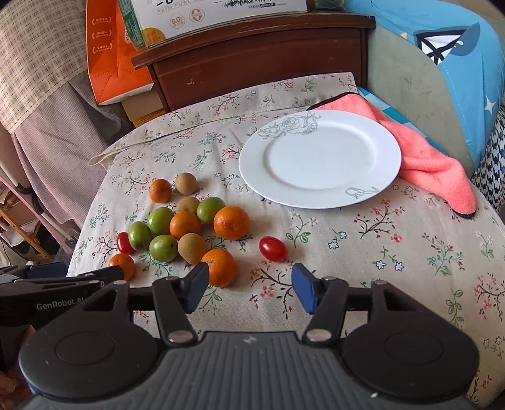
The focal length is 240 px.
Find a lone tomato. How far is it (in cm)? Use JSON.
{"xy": [273, 249], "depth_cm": 19.6}
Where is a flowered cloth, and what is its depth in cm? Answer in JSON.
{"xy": [395, 252], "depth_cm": 18.3}
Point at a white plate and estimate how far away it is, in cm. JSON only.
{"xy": [319, 164], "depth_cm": 26.6}
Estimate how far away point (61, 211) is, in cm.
58.2
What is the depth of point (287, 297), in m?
0.179
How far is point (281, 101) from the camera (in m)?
0.404
